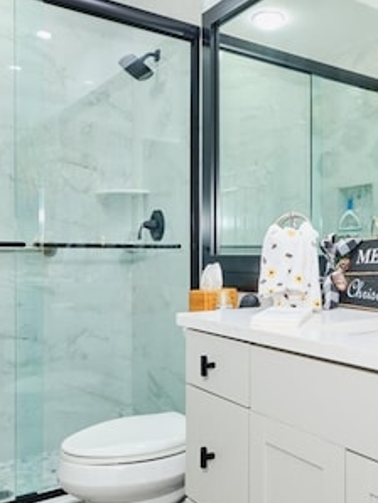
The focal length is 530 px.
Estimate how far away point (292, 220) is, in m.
1.898
